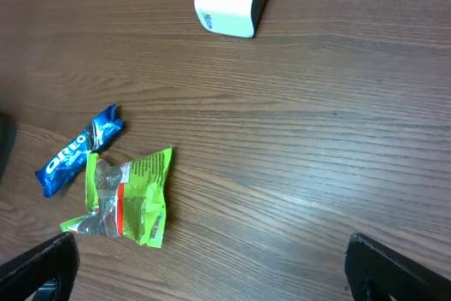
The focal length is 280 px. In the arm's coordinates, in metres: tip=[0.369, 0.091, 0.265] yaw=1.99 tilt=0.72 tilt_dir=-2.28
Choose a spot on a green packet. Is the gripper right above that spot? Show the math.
Green packet: pixel (124, 186)
Going straight down, the gripper lands at: (288, 216)
Error right in the picture ~ -0.213 m
Error up in the picture ~ 0.038 m
Picture right, in the arm's axes = (cos(yaw), sin(yaw)) = (cos(1.99), sin(1.99)) = (-0.407, 0.913)
Picture up, in the arm's axes = (-sin(yaw), cos(yaw)) = (-0.913, -0.407)
Move = error right * picture right + error up * picture up = -0.213 * (-0.407, 0.913) + 0.038 * (-0.913, -0.407) = (0.052, -0.210) m
Goal = tip + move = (0.369, 0.091) + (0.052, -0.210) = (0.421, -0.119) m
Length of the move = sqrt(0.052**2 + (-0.210)**2) = 0.216 m
Lined up (within 0.02 m)? 0.216 >= 0.02, so no
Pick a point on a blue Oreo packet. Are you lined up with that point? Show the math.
Blue Oreo packet: pixel (63, 167)
Going straight down, the gripper lands at: (288, 216)
Error right in the picture ~ -0.357 m
Error up in the picture ~ 0.075 m
Picture right, in the arm's axes = (cos(yaw), sin(yaw)) = (cos(1.99), sin(1.99)) = (-0.407, 0.913)
Picture up, in the arm's axes = (-sin(yaw), cos(yaw)) = (-0.913, -0.407)
Move = error right * picture right + error up * picture up = -0.357 * (-0.407, 0.913) + 0.075 * (-0.913, -0.407) = (0.077, -0.356) m
Goal = tip + move = (0.369, 0.091) + (0.077, -0.356) = (0.446, -0.265) m
Length of the move = sqrt(0.077**2 + (-0.356)**2) = 0.364 m
Lined up (within 0.02 m)? 0.364 >= 0.02, so no
